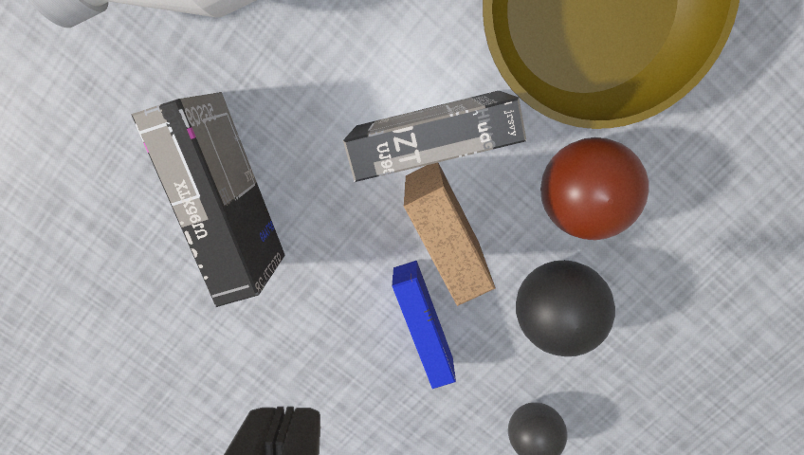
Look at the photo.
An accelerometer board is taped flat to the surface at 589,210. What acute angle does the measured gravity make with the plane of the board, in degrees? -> 67 deg
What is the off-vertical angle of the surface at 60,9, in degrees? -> 36 deg
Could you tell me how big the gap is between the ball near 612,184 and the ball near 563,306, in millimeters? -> 12 mm
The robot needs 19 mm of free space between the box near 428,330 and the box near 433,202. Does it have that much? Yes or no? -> no
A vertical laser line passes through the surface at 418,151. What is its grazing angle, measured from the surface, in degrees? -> 90 deg
